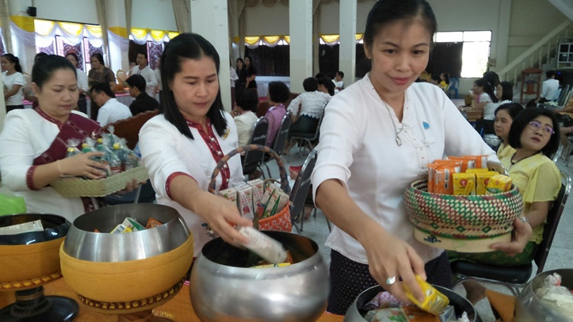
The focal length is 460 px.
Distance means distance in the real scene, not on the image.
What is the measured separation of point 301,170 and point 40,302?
1.51 metres

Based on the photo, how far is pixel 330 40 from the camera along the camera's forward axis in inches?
622

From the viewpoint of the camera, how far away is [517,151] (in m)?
2.37

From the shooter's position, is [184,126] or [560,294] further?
[184,126]

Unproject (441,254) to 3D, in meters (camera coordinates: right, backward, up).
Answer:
(0.43, -1.28, -0.26)

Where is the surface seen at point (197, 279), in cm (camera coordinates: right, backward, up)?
(-14, -72, -18)

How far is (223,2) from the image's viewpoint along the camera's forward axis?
495 cm

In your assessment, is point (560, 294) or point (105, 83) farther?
point (105, 83)

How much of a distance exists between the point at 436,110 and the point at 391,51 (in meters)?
0.27

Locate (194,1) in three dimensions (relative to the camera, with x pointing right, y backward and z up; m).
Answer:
(-0.98, -4.92, 1.70)

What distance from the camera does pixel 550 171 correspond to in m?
2.07

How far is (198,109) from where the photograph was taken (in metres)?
1.23

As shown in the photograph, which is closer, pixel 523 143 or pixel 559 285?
pixel 559 285

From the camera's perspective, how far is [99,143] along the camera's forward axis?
5.30ft

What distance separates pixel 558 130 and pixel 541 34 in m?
13.5

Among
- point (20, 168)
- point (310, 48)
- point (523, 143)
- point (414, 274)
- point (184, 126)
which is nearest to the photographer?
point (414, 274)

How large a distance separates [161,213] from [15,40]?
1013 cm

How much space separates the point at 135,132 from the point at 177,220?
3009 mm

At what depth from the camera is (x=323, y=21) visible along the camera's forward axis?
620 inches

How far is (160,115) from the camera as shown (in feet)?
4.08

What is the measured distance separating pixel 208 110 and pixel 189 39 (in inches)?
8.1

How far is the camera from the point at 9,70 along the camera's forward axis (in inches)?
229

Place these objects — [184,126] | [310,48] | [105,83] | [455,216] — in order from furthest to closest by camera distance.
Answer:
[310,48], [105,83], [184,126], [455,216]
